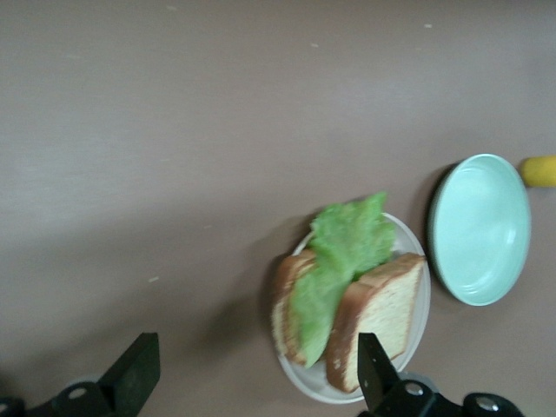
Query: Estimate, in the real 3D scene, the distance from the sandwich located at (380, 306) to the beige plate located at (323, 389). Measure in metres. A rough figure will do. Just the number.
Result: 0.11
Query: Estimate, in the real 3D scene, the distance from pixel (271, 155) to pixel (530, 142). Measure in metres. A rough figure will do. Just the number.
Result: 0.46
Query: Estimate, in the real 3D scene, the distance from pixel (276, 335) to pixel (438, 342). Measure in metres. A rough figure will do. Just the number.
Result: 0.27
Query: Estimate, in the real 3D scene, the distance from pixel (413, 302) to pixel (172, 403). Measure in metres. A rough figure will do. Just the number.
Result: 0.24
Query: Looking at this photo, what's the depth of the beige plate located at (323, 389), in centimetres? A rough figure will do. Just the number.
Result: 34
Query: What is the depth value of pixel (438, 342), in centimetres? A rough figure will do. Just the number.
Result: 44
